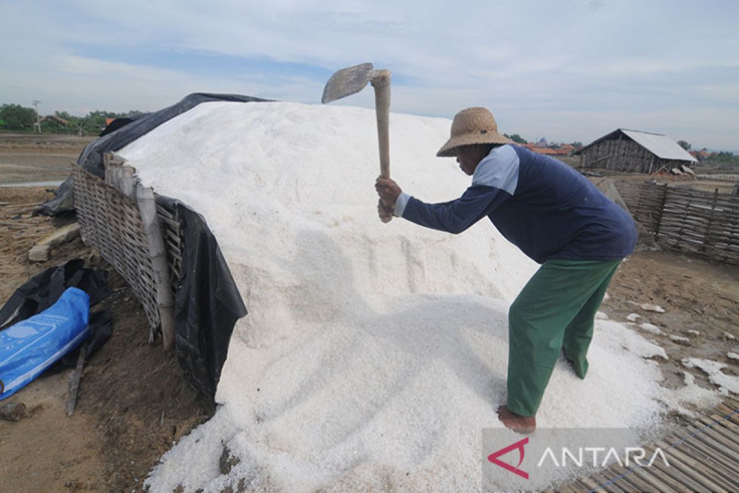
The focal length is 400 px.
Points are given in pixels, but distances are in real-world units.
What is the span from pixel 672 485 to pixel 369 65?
231 cm

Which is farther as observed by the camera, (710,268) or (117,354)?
(710,268)

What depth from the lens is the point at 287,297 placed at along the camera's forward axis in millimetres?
2553

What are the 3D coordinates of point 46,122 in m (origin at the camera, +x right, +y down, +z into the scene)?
(-24.25, -9.27, 30.31)

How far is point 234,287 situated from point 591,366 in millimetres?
1969

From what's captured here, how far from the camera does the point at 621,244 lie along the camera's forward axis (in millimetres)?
1716

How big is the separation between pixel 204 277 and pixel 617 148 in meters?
21.2

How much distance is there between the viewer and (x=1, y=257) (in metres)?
5.20

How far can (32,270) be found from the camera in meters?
4.72

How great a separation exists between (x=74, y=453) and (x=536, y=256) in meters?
2.59

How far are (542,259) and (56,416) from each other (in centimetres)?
293

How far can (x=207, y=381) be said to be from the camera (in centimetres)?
215

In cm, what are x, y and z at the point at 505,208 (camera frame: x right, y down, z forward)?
(62, -17, 183)

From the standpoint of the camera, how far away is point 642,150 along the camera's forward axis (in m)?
17.9

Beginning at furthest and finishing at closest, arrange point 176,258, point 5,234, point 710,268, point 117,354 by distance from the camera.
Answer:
point 5,234 → point 710,268 → point 117,354 → point 176,258

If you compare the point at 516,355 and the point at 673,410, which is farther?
the point at 673,410

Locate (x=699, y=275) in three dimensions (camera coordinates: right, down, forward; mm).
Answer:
(3944, 342, 4828)

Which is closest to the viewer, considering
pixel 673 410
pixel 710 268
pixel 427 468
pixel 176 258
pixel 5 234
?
pixel 427 468

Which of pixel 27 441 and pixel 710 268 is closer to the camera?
pixel 27 441

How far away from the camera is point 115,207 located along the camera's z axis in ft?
10.8

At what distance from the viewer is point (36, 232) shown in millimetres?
6074

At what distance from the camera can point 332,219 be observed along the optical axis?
9.76ft

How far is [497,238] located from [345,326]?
1810 mm
